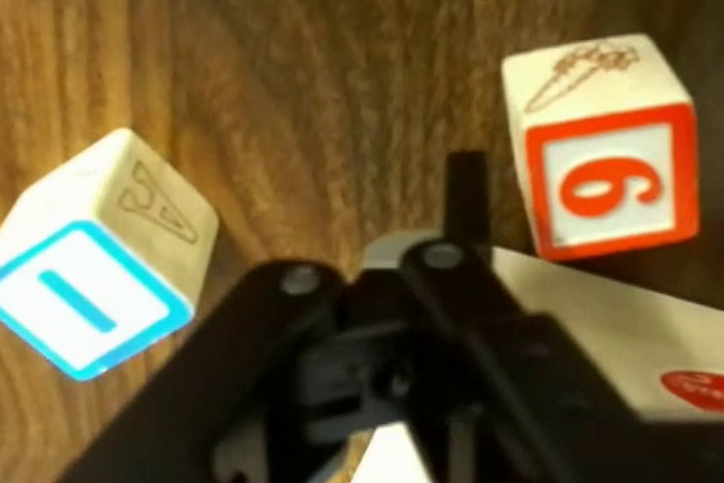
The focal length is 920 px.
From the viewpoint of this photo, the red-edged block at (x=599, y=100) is 161 millimetres away.
